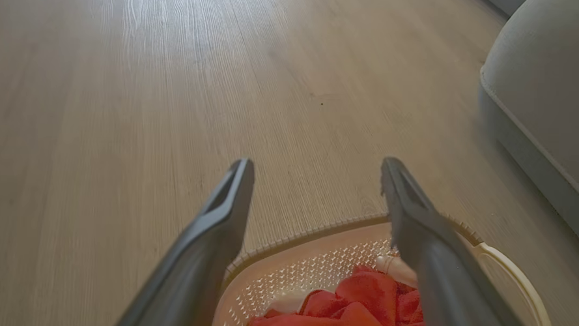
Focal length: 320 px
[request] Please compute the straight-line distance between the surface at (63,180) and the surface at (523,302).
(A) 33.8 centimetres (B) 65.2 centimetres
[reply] (B) 65.2 centimetres
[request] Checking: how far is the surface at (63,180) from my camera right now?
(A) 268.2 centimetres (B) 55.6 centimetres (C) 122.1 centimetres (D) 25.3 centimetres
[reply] (B) 55.6 centimetres
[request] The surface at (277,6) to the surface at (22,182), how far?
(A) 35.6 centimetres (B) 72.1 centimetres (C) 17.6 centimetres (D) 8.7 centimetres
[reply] (B) 72.1 centimetres
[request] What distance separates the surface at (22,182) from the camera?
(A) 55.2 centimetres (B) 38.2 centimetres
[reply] (A) 55.2 centimetres
